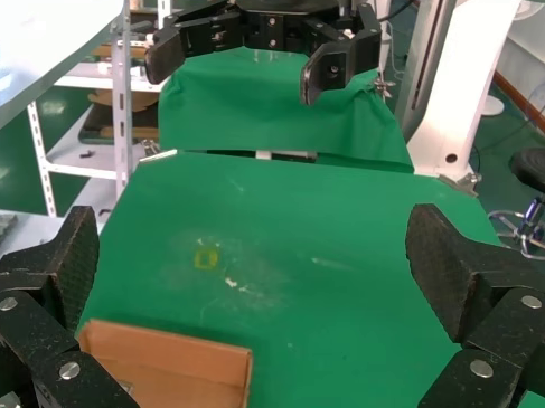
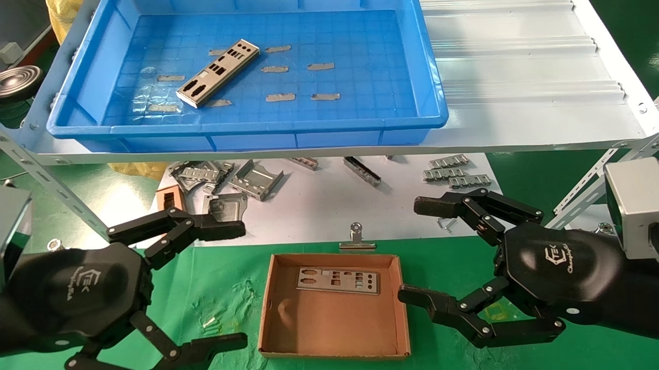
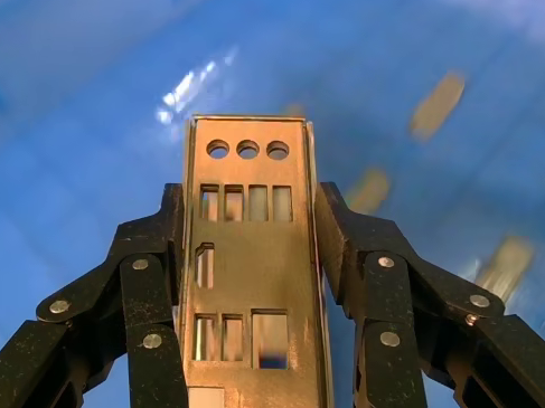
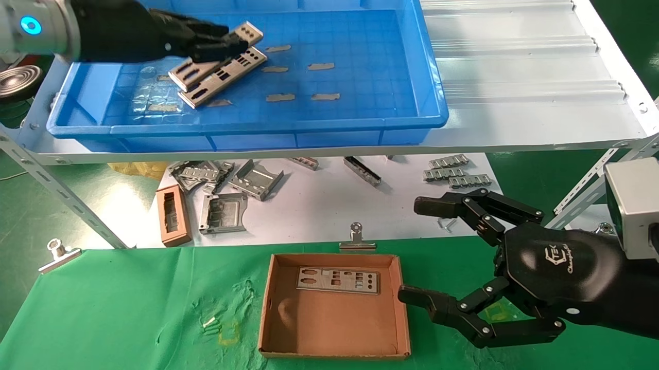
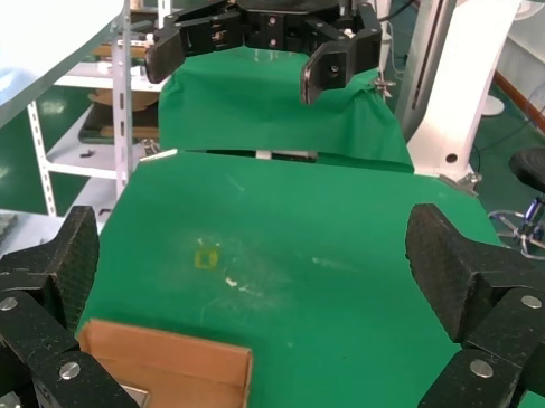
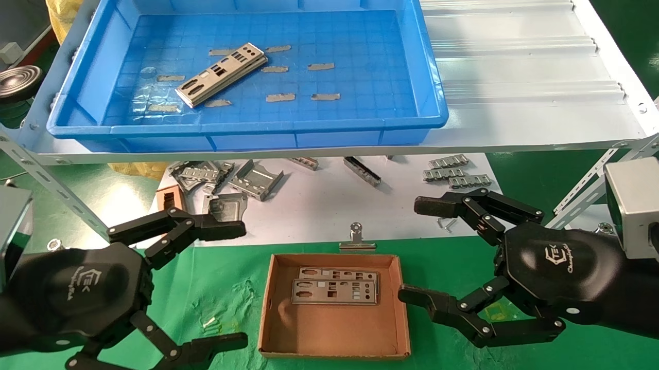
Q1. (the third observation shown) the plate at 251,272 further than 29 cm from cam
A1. no

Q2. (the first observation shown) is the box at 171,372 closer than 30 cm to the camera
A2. no

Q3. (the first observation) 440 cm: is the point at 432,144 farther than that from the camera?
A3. no

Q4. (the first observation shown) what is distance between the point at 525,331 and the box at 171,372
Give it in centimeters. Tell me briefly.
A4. About 46.3 cm apart.

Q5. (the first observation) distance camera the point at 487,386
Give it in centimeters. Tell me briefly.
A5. Looks like 8.7 cm.

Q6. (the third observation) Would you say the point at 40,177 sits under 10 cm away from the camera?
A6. no

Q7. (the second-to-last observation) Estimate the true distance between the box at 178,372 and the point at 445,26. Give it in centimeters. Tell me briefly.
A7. Around 159.6 cm.

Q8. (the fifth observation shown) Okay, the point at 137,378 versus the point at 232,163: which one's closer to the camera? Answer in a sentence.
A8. The point at 137,378 is nearer.

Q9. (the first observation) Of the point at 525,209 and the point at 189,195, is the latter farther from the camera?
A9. no

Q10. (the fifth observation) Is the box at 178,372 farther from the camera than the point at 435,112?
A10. no

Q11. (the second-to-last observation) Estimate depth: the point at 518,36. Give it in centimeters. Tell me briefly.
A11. About 346.9 cm.

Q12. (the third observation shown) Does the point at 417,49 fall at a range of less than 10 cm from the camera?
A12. no

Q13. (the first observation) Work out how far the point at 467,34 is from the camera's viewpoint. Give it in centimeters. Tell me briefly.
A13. About 172.0 cm from the camera.

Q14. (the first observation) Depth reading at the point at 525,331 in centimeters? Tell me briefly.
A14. Maybe 10.3 cm.

